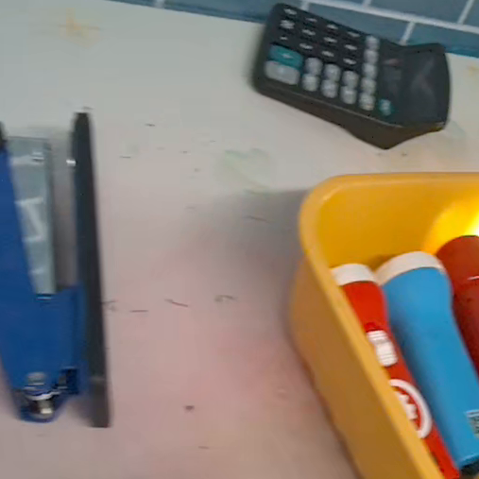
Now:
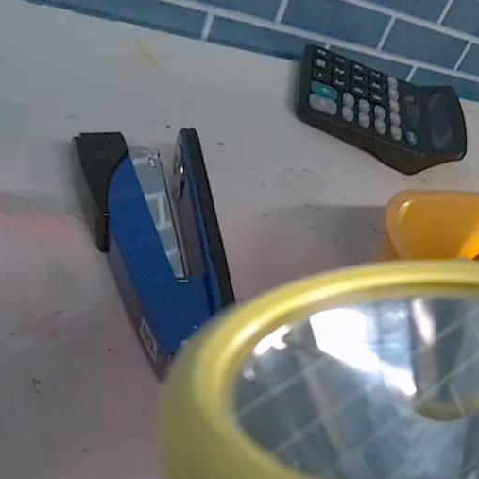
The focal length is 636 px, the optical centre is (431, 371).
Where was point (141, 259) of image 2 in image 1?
out of view
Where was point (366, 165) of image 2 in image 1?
[333, 141]
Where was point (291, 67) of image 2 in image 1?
[255, 31]
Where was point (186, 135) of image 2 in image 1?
[78, 121]
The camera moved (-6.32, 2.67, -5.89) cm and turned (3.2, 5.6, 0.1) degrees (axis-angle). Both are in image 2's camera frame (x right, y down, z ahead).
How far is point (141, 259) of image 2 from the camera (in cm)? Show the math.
Match in image 1: out of view, so can't triangulate
Depth ≈ 29.9 cm
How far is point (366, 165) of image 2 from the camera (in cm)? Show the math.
Match in image 1: (333, 141)
Lens distortion: small, but non-square pixels can throw off triangulation
Depth ≈ 51.8 cm
